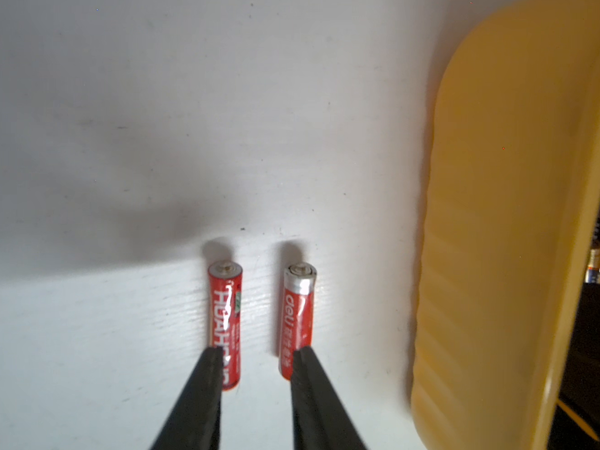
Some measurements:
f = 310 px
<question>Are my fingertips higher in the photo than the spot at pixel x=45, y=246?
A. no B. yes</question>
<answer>A</answer>
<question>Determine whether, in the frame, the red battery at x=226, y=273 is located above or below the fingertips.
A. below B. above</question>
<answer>B</answer>
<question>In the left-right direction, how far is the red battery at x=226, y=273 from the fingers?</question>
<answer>left: 0.013 m</answer>
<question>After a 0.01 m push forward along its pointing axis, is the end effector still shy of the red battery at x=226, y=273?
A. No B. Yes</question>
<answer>B</answer>
